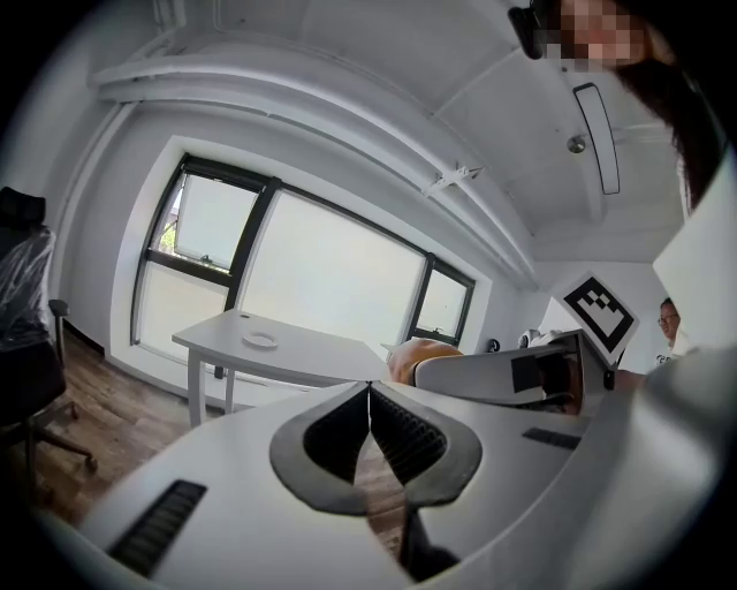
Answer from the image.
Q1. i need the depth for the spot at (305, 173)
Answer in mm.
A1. 1024 millimetres

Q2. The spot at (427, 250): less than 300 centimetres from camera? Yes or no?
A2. yes

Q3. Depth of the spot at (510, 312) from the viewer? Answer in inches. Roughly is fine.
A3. 92 inches

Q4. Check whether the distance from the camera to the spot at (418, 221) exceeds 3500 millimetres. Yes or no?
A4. no

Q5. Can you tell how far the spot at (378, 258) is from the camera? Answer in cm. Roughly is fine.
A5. 167 centimetres

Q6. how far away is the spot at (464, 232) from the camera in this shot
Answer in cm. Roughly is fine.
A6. 161 centimetres

